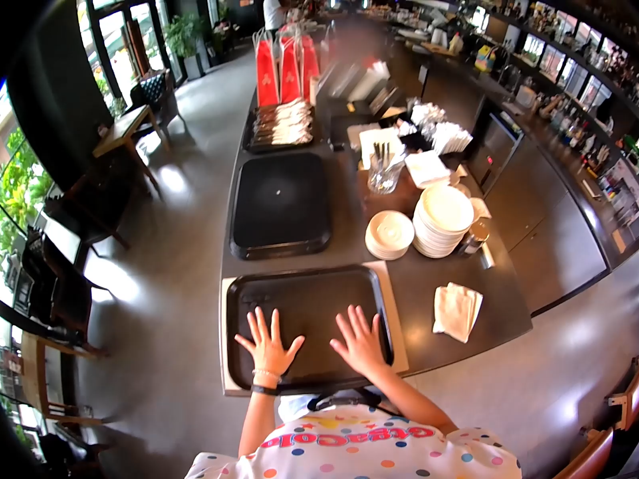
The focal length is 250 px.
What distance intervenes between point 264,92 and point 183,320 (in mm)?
1511

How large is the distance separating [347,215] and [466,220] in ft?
1.100

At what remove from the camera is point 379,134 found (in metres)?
0.724

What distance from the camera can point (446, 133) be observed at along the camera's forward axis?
2.019 feet

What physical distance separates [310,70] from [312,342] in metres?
1.139

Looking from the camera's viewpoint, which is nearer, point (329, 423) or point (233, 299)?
point (329, 423)

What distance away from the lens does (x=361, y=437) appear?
23.0 cm

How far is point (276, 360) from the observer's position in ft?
1.542

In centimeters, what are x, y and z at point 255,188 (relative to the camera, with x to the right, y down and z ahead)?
(-20.5, -16.0, 74.7)

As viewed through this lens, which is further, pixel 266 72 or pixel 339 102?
pixel 266 72

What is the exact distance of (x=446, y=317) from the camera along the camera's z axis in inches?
20.66

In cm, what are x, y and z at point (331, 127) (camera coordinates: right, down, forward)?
(3.9, -44.9, 90.7)

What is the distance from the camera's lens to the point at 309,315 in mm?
573

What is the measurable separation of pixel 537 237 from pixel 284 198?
157.0cm

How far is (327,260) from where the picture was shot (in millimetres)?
651

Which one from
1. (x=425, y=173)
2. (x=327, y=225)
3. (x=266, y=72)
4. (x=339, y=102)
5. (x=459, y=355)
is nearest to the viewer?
(x=459, y=355)

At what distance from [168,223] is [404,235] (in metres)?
2.029

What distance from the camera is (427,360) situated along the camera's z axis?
1.632 feet

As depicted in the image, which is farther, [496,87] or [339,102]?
[496,87]

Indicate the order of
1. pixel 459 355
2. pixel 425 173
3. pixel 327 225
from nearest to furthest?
1. pixel 459 355
2. pixel 425 173
3. pixel 327 225

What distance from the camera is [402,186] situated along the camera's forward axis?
63.4cm

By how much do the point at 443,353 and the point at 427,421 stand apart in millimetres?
205

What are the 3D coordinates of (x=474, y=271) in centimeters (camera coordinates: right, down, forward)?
(45.9, 9.4, 61.8)
